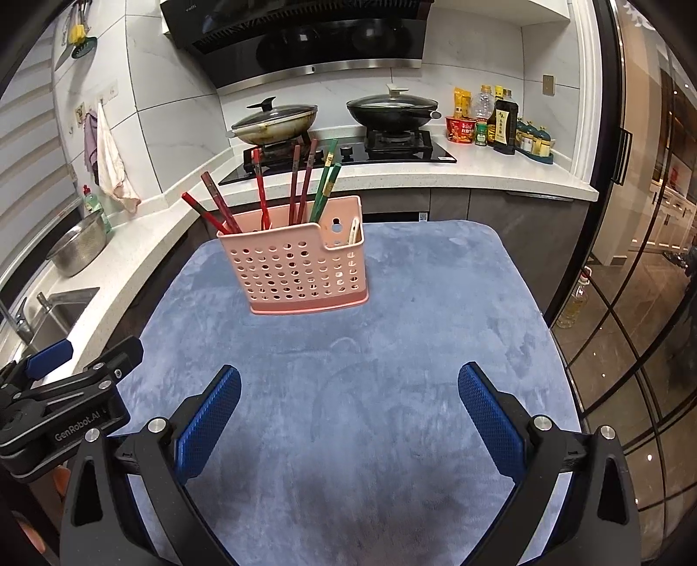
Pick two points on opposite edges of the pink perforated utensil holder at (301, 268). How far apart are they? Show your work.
True span ≈ 16.0 cm
Opposite edges: (286, 204), (302, 313)
Apparent span = √((302 - 286)² + (313 - 204)²) = 110 px
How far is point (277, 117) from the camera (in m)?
0.720
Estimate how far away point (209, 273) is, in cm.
50.1
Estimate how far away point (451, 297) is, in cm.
39.1
